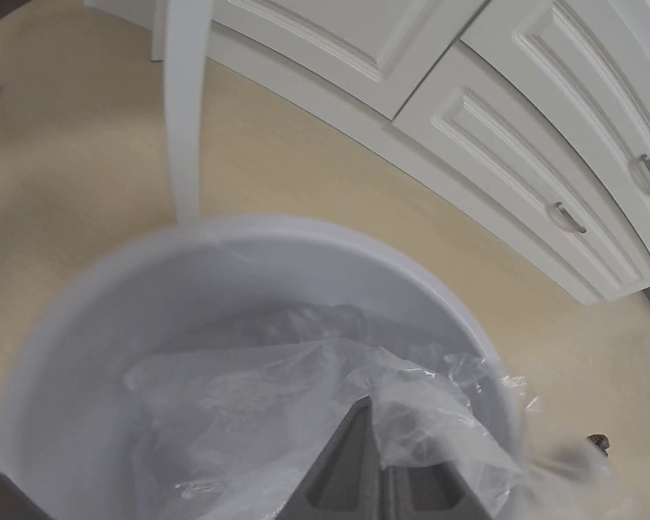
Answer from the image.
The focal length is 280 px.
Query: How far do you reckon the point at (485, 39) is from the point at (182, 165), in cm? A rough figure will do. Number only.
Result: 39
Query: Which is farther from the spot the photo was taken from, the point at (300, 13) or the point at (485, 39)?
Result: point at (300, 13)
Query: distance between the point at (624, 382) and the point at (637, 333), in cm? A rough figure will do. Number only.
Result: 46
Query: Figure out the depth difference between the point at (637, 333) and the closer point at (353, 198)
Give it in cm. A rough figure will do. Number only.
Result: 33
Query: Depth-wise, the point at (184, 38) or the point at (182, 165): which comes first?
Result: point at (184, 38)
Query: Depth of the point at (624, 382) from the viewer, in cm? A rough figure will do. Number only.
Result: 60
